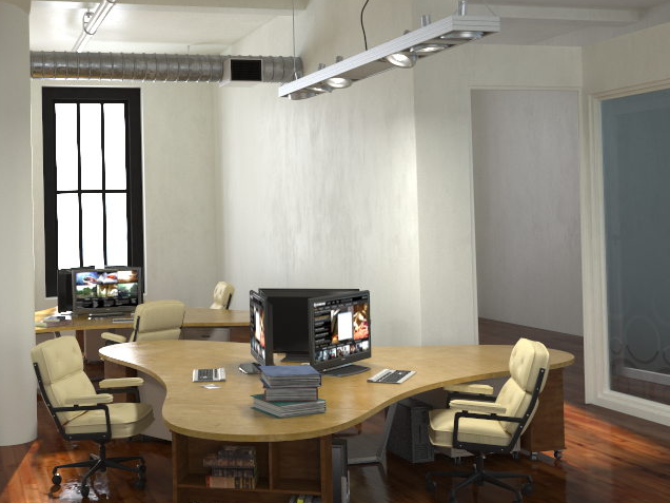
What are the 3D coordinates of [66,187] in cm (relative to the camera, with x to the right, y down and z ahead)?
(-639, -152, 2167)

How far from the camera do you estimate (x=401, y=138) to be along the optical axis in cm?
888

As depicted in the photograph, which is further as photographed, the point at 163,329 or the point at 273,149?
the point at 273,149

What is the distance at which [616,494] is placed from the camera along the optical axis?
6.52m

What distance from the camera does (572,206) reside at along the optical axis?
1431cm

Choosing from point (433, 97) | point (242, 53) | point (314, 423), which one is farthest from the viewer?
point (242, 53)

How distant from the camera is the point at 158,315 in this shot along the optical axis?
30.5 feet

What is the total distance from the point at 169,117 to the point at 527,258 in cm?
613

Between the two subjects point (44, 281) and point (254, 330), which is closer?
point (254, 330)

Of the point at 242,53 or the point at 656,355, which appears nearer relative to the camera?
the point at 656,355

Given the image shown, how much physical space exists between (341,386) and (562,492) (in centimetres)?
162

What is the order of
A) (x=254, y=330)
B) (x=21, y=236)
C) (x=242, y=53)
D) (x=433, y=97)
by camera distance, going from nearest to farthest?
(x=254, y=330), (x=21, y=236), (x=433, y=97), (x=242, y=53)

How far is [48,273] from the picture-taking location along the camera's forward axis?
14.2 m

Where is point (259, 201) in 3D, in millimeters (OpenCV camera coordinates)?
(-1046, -683, 12893)

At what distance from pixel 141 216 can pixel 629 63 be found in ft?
27.6

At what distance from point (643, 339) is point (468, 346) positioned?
71.1 inches

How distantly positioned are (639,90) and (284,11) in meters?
4.26

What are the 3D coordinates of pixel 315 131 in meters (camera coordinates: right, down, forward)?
(-0.23, -1.40, 10.88)

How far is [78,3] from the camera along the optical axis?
33.0 ft

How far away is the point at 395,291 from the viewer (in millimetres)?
9147

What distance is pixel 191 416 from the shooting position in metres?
5.33

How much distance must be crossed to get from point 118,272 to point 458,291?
13.1ft

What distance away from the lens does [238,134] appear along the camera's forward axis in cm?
1370
